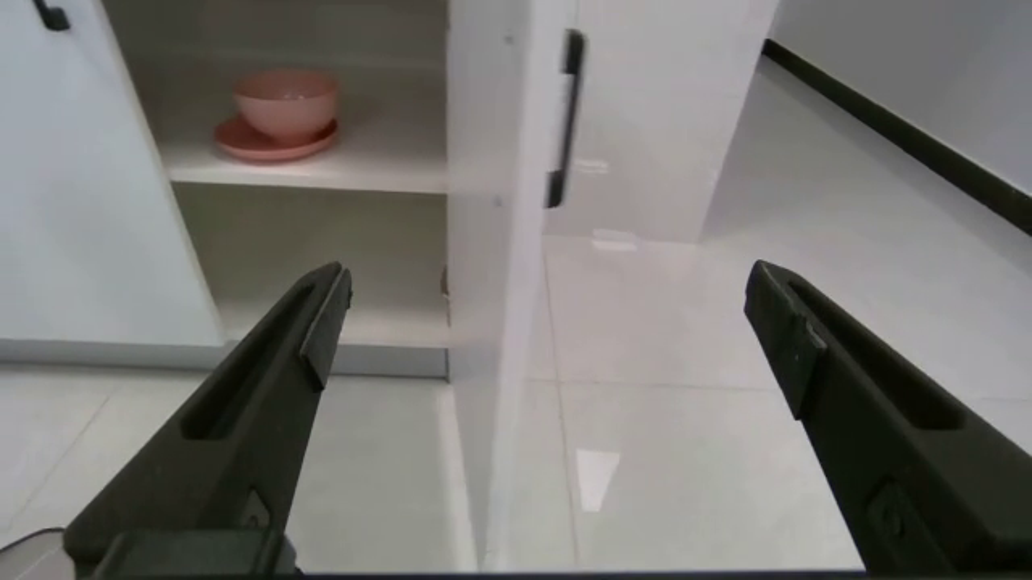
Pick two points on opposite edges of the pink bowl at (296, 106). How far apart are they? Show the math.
Physical size ≈ 12.6 cm
Edge pixels: (239, 106), (336, 106)
Size in pixels = 336 - 239 = 97 px
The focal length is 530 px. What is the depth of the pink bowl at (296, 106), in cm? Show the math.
Distance = focal length × physical size / size in pixels = 530 × 12.6 / 97 = 68.8 cm
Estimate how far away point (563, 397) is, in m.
0.963
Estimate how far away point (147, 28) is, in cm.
102.3
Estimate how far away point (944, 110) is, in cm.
175.6
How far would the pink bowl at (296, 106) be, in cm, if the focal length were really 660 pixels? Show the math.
Distance = focal length × physical size / size in pixels = 660 × 12.6 / 97 = 85.7 cm
